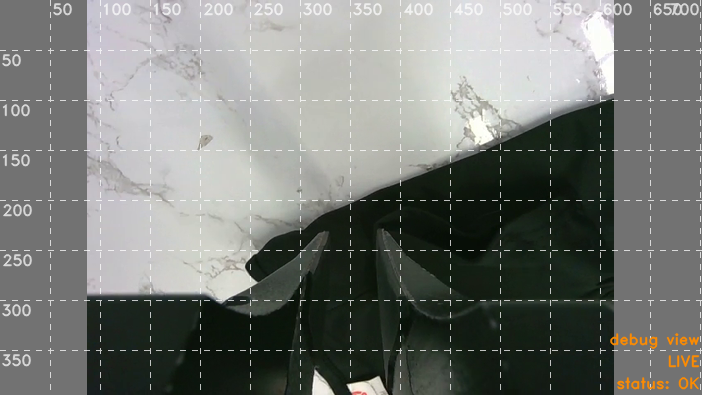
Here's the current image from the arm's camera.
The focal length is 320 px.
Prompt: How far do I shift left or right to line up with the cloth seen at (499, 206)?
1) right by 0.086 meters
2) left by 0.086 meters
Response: 1

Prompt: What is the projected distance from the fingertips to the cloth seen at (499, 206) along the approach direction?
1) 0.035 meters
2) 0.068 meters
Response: 1

